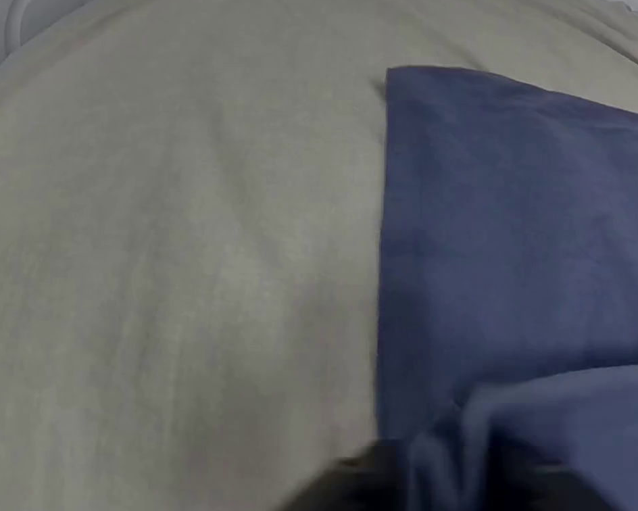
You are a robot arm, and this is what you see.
1. Now determine: the surface at (287, 80) or the surface at (588, 350), which is farther from the camera?
surface at (287, 80)
2. How much distance separates the camera from the surface at (485, 67) (millimetres)? Just the number.
265
3. Find the depth of the surface at (217, 230). Use millimetres. Just the number.
183
